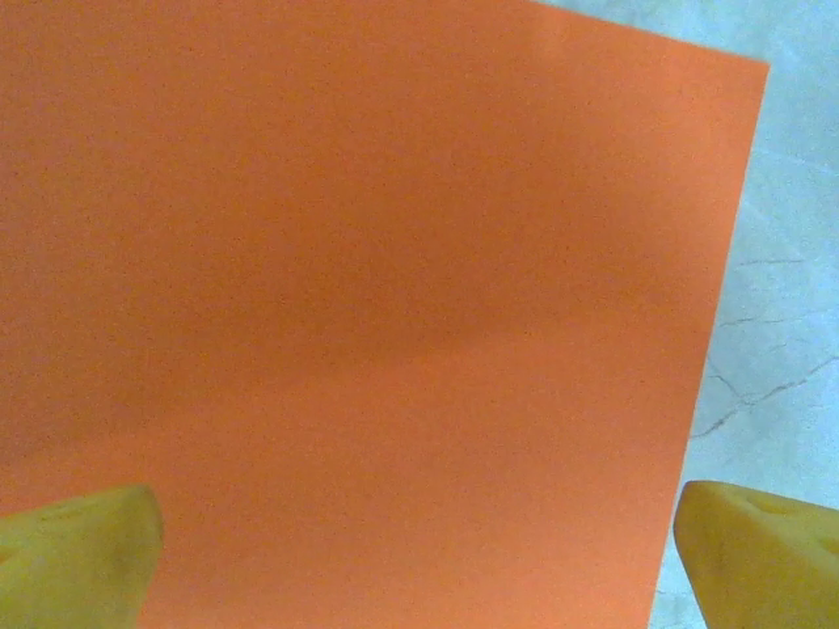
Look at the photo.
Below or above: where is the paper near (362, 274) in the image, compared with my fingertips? Above.
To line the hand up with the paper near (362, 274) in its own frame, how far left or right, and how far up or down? 1.2 cm to the left, 2.9 cm up.
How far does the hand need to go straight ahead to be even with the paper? Roughly 4.3 cm.
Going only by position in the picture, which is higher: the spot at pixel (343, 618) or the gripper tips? The gripper tips.
